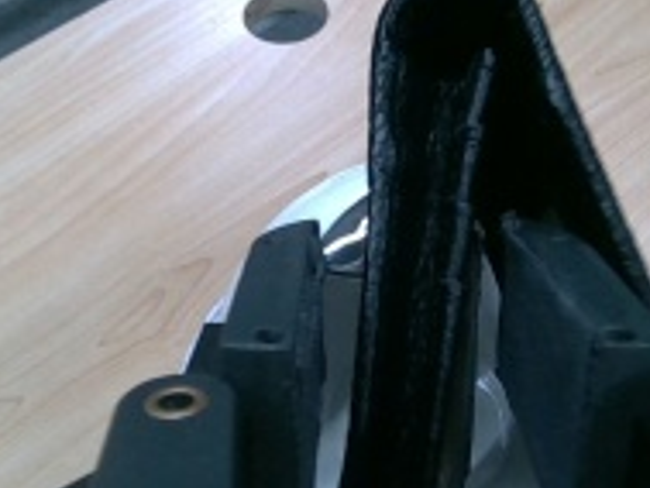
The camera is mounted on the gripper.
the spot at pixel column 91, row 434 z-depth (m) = 0.302
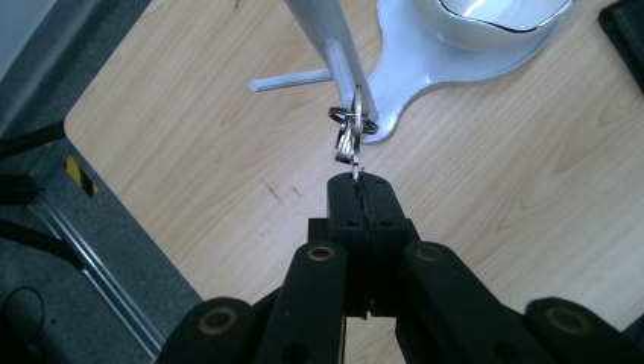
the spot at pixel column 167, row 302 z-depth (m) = 1.103
